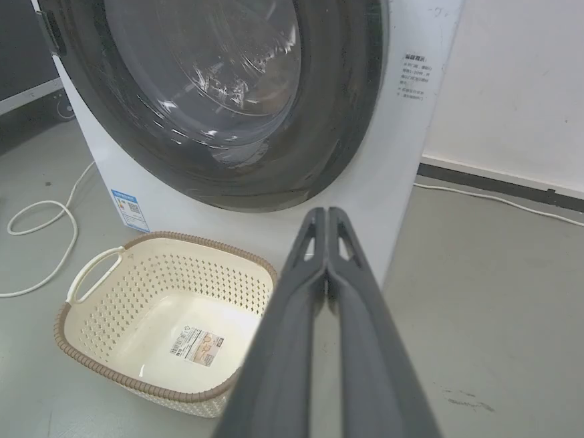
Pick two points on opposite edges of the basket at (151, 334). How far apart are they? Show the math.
Real span ≈ 25.6 cm
Edge pixels: (129, 389), (193, 236)
Span in pixels = √((193 - 129)² + (389 - 236)²) = 166 px
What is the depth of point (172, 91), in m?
0.52
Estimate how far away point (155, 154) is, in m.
0.52
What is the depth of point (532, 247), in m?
0.81
